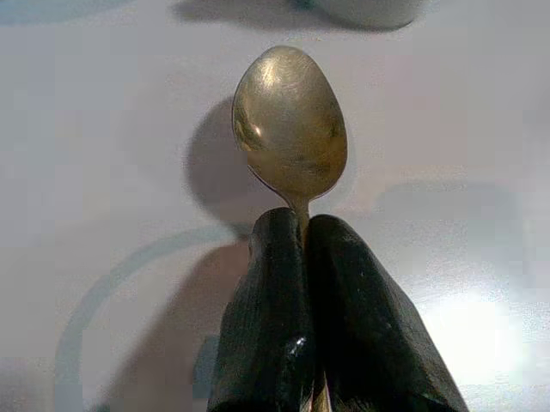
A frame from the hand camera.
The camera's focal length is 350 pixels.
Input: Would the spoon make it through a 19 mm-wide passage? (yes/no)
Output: no
